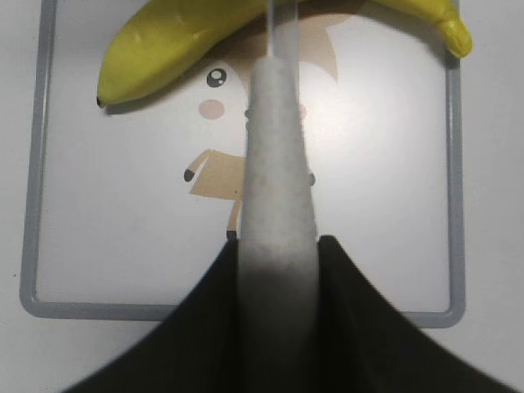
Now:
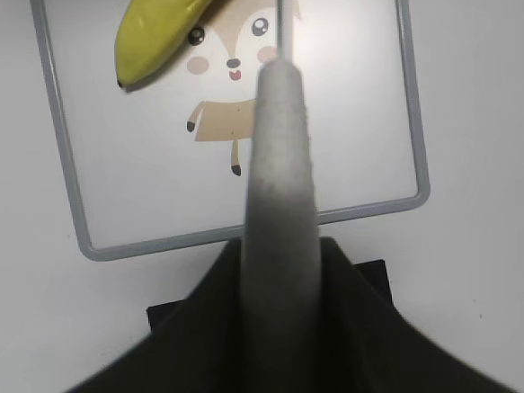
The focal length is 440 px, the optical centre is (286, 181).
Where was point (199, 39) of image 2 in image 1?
[219, 81]
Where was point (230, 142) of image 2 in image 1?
[231, 202]
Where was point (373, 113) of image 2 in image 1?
[404, 199]
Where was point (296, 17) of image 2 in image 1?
[332, 76]
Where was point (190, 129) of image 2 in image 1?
[187, 179]
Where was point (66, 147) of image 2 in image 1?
[39, 174]
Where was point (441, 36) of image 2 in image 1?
[494, 126]
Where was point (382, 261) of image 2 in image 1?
hidden
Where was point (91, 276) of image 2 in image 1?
[27, 335]
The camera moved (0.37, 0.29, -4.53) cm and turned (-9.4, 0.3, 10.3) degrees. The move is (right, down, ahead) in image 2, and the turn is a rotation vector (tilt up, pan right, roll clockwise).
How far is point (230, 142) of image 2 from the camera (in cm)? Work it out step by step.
Same point in image 1: (231, 202)
Lens distortion: small
With the camera's turn undone = (231, 202) rotated by (9.4, -0.3, -10.3) degrees = (227, 140)
Parallax in x = 227 - 230 = -3 px, too small to triangulate
Depth: about 27.3 cm
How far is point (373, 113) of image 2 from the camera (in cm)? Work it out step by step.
Same point in image 1: (404, 199)
Lens distortion: small
With the camera's turn undone = (404, 199) rotated by (9.4, -0.3, -10.3) degrees = (398, 105)
Parallax in x = 398 - 373 = 25 px
Pixels from centre = 398 - 286 = 112 px
Depth = (focal length * move right - pixels from centre * move ahead) / parallax = (440 * 0.37 - 112 * (-4.53)) / 25 = (162.8 - (-507.36)) / 25 = 670.16 / 25 = 26.8 cm
